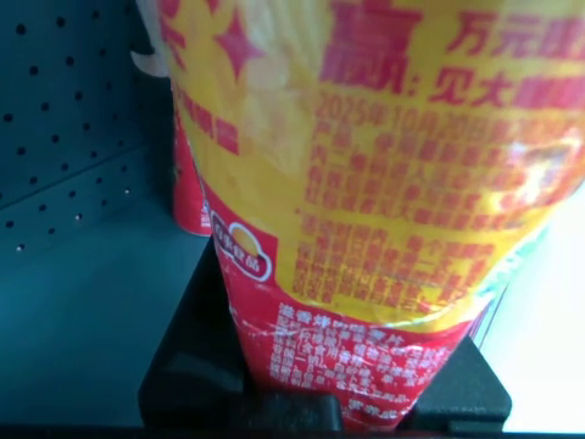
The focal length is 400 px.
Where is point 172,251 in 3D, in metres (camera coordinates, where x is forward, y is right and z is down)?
(0.323, -0.099, 0.027)

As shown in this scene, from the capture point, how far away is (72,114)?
27.8 centimetres

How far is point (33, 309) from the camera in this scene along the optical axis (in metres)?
0.266

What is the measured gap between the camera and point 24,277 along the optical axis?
286mm

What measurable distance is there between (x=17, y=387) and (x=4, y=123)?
0.163m

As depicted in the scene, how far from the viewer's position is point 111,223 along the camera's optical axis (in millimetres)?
339

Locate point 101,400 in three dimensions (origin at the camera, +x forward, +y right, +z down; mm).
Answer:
(229, -114, 108)

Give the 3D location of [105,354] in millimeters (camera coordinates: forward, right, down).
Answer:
(250, -121, 88)

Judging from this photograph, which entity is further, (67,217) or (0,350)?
(67,217)

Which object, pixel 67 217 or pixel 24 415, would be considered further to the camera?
pixel 67 217

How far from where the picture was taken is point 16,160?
10.19 inches

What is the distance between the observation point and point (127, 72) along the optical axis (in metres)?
0.300

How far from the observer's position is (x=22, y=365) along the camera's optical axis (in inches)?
9.28

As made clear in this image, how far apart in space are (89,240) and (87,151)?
7.4 cm

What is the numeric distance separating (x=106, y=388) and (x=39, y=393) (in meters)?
0.038

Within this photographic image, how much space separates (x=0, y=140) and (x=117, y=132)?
0.088m

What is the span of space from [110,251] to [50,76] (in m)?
0.136

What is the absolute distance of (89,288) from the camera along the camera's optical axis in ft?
0.934

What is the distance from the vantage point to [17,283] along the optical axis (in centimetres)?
28.1

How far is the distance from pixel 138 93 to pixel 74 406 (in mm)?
232
